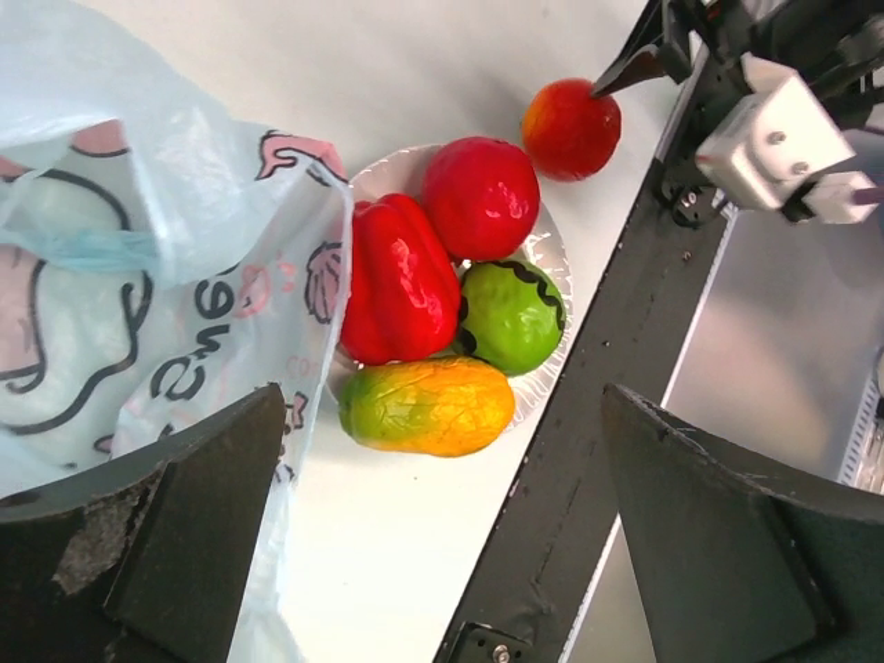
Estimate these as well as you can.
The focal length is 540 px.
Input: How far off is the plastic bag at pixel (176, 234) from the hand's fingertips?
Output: That's about 0.143m.
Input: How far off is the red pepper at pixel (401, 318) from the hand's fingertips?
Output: That's about 0.151m.
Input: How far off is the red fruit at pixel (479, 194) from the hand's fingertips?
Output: That's about 0.192m.
